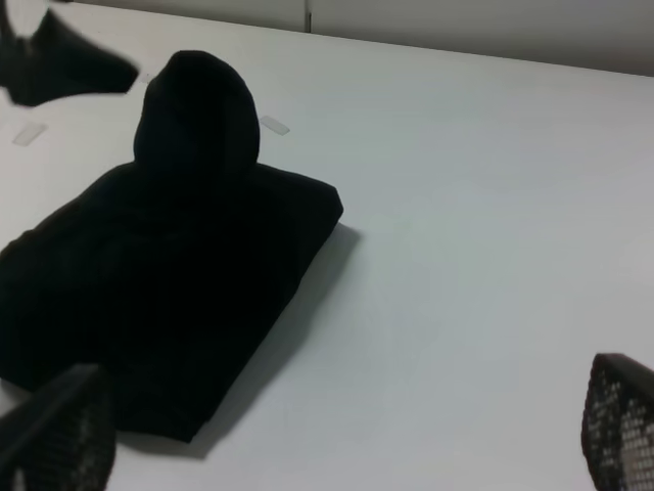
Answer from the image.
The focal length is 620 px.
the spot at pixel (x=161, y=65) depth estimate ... 59.8 cm
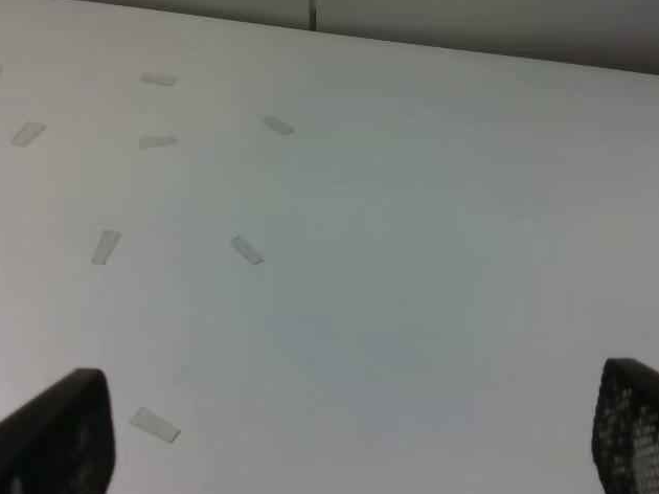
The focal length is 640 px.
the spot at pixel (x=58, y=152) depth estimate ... 50.7 cm
